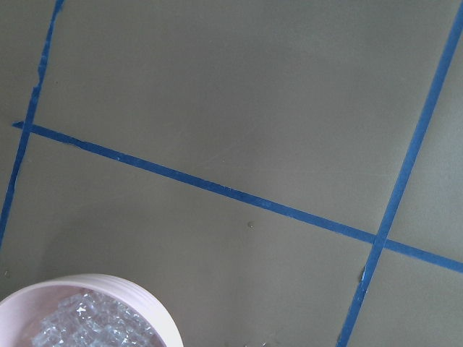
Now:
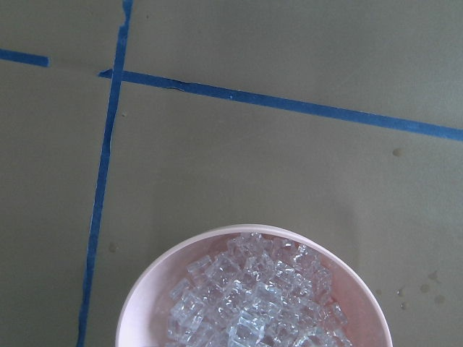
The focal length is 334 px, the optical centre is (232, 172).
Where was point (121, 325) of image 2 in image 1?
out of view
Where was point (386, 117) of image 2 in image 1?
[244, 193]
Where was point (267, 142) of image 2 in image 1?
[144, 200]
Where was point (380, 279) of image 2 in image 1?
[229, 333]
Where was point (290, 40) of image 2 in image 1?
[171, 117]
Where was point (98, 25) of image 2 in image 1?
[17, 83]
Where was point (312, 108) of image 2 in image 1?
[184, 177]
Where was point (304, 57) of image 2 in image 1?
[181, 134]
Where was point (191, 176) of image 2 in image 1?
[79, 220]
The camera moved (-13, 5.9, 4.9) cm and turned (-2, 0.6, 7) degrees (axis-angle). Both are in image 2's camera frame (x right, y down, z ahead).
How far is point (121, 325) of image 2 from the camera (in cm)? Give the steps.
Match in image 1: out of view, so can't triangulate
Depth by eye ~ 24.8 cm
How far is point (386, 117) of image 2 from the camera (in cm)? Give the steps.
Match in image 1: (244, 193)
Lens distortion: small
Without the rotation = (244, 193) rotated by (2, -0.6, -7) degrees = (242, 180)
Shift in x = 242 - 386 = -144 px
Pixels from centre = 242 - 232 = 10 px
Depth = (focal length * move right - pixels from centre * move ahead) / shift = (334 * (-13) - 10 * 4.9) / (-144) = (-4342 - 49) / (-144) = -4391 / (-144) = 30.5 cm
